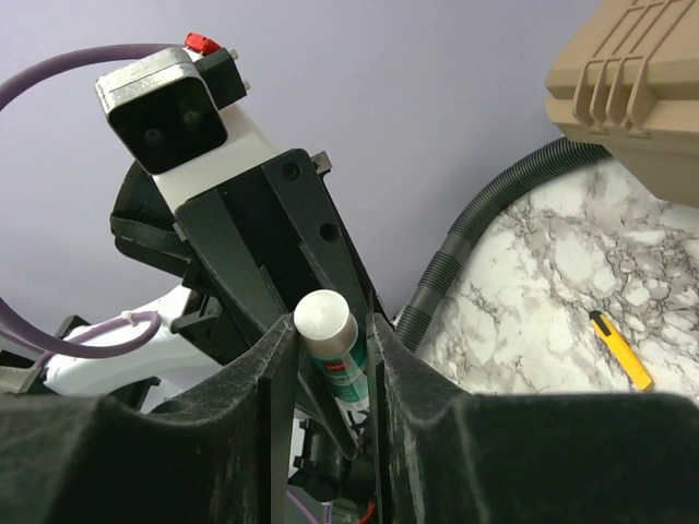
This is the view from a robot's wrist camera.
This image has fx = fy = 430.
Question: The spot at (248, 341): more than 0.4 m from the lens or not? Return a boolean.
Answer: False

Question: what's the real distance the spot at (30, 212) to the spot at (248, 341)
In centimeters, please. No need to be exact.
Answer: 62 cm

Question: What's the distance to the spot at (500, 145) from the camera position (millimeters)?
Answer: 697 mm

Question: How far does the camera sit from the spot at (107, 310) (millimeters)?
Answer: 698 mm

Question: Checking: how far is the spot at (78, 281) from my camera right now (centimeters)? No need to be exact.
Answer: 67 cm

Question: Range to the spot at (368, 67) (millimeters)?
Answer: 613 mm

